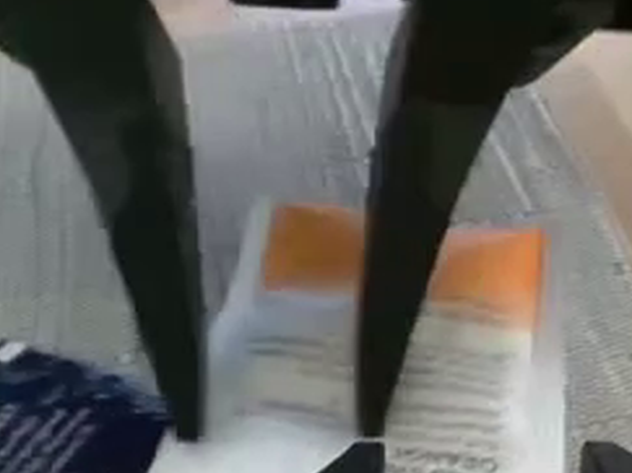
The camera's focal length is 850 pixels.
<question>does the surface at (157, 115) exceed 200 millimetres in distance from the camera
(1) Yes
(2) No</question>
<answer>(2) No</answer>
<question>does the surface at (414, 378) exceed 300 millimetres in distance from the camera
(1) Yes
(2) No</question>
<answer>(2) No</answer>
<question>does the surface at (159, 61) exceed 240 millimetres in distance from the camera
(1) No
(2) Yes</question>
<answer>(1) No</answer>
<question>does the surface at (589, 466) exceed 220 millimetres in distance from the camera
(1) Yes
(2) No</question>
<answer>(2) No</answer>
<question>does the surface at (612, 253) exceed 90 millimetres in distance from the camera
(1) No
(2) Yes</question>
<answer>(2) Yes</answer>
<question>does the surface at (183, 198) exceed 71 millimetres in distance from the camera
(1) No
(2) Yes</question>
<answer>(2) Yes</answer>
